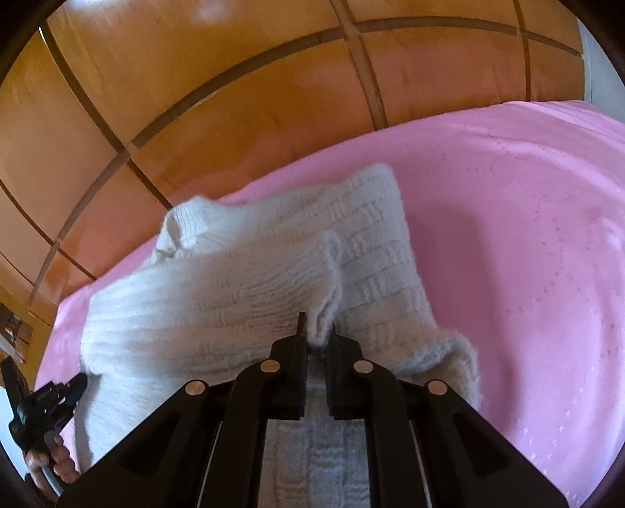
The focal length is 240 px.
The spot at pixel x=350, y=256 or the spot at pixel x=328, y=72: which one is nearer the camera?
spot at pixel x=350, y=256
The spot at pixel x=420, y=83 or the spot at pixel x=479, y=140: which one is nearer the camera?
spot at pixel x=479, y=140
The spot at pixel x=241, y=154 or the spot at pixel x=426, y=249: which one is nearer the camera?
spot at pixel x=426, y=249
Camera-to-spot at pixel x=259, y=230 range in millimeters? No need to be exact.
200
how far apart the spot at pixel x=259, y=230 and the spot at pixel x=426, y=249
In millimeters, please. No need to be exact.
134
